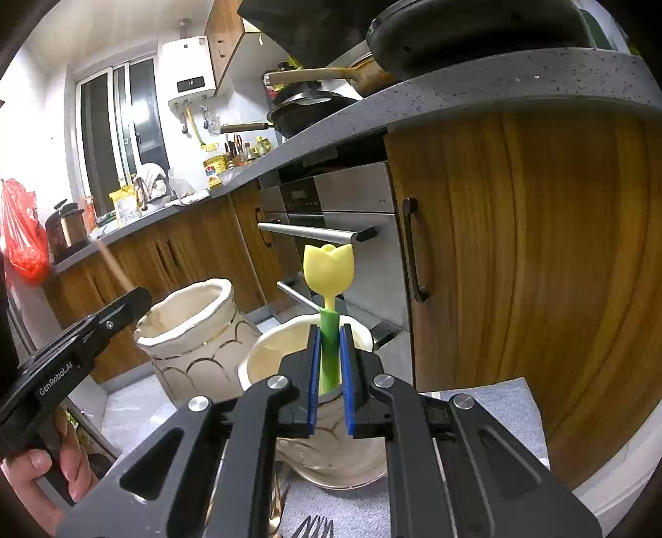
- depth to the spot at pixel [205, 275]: 121 centimetres.
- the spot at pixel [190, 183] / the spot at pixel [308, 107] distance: 112 centimetres.
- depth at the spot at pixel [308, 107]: 77 centimetres.
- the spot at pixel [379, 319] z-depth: 51 centimetres.
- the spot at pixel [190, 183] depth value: 149 centimetres.
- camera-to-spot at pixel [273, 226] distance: 67 centimetres.
